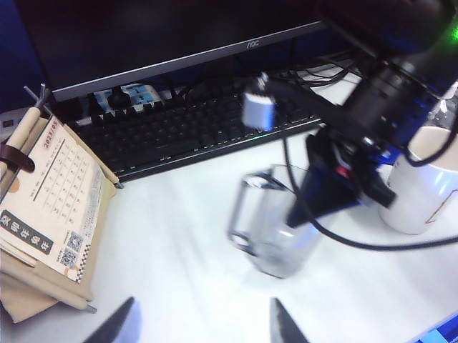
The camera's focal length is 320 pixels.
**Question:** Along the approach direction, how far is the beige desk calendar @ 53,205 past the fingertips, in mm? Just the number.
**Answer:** 221

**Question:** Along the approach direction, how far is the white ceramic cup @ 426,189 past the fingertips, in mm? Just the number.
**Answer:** 254

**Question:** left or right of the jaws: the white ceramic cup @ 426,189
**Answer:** right

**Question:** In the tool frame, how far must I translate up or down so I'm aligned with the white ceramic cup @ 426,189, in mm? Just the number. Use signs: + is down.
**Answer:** 118

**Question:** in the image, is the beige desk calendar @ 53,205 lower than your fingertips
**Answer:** no

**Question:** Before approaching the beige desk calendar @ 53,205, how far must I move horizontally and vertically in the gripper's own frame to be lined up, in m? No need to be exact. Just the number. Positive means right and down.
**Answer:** [-0.19, 0.12]

